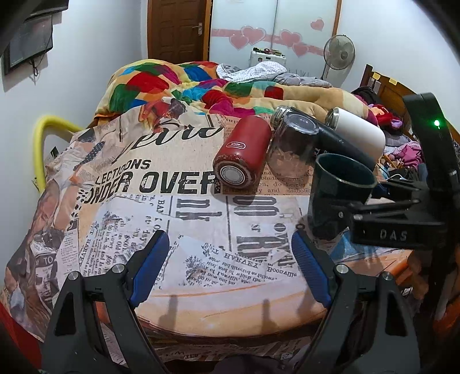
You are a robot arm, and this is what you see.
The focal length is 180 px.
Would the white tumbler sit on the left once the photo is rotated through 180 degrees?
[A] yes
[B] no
A
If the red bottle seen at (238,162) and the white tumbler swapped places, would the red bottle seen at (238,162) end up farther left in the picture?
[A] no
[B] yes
A
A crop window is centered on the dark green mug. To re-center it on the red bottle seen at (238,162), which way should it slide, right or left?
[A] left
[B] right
A
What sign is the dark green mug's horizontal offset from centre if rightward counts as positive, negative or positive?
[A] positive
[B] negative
A
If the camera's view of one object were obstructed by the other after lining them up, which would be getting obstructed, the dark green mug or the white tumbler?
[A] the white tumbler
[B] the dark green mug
A
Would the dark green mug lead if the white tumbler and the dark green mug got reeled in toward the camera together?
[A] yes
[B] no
A
